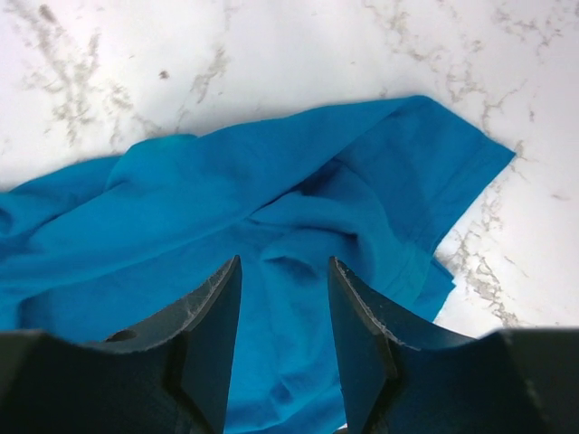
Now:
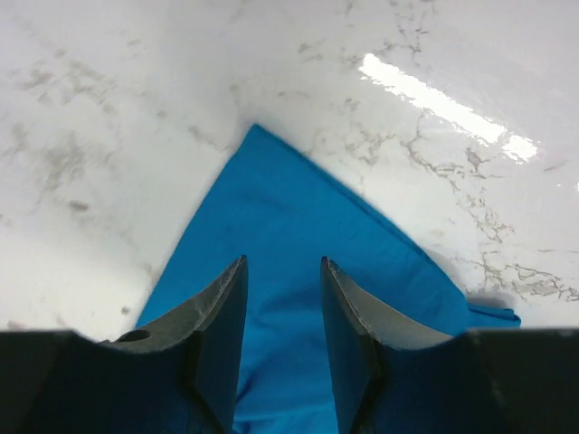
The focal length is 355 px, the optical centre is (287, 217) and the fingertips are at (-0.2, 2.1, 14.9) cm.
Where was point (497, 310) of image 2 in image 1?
[445, 269]
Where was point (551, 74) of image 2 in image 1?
out of view
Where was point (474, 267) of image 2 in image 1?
[455, 238]
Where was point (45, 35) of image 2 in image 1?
out of view
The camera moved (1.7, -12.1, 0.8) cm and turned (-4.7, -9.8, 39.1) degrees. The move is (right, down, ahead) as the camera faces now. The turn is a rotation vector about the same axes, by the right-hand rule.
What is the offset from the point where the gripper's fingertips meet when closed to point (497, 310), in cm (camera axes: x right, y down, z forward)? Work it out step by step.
Match in image 1: (445, 269)
Lens distortion: small
With the camera's turn undone = (445, 269) rotated by (4.7, 9.8, -39.1) degrees = (508, 102)
Parallax in y = 102 - 310 = -208 px
Pixels from centre = 102 - 217 = -115 px
Depth = (focal length * move down - pixels from centre * move ahead) / parallax = (355 * (-12.1) - (-115) * 0.8) / (-208) = (-4295.5 - (-92)) / (-208) = -4203.5 / (-208) = 20.2 cm
Right of the camera ≈ 12.1 cm
Down from the camera ≈ 5.3 cm
Offset = (right, down, depth) - fingertips = (12.1, 5.3, 20.2) - (-0.2, 2.1, 14.9) = (12.3, 3.2, 5.3) cm
Would closing now pinch that exact spot? no
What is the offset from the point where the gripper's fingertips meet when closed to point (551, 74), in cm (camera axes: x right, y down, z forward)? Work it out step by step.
Match in image 1: out of view, so can't triangulate
Estimated depth ≈ 16.2 cm
Right of the camera ≈ 12.2 cm
Down from the camera ≈ -6.6 cm
Offset = (right, down, depth) - fingertips = (12.2, -6.6, 16.2) - (-0.2, 2.1, 14.9) = (12.4, -8.7, 1.3) cm
Would closing now pinch that exact spot? no
